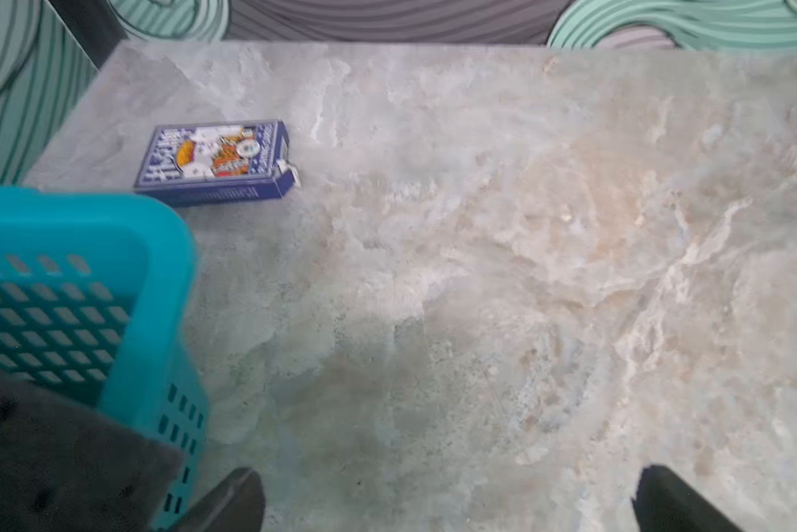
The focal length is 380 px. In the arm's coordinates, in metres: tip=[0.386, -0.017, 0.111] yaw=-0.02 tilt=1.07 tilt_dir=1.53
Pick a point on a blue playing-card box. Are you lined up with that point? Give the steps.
Blue playing-card box: pixel (217, 156)
Spot straight below the gripper: (444, 505)
Offset right in the image ≈ -0.159 m
Offset up in the image ≈ 0.192 m
Image right, in the arm's axes = (cos(yaw), sin(yaw)) = (cos(-0.02), sin(-0.02)) = (1.000, -0.020)
Image up, in the arm's axes = (-sin(yaw), cos(yaw)) = (0.020, 1.000)
Move = offset right × image right + offset up × image up = -0.159 × (1.000, -0.020) + 0.192 × (0.020, 1.000) = (-0.155, 0.195) m
New position = tip + move = (0.386, -0.017) + (-0.155, 0.195) = (0.231, 0.178) m
Distance to move = √((-0.155)² + 0.195²) = 0.249 m
Lined up (within 0.02 m)? 0.249 ≥ 0.02, so no
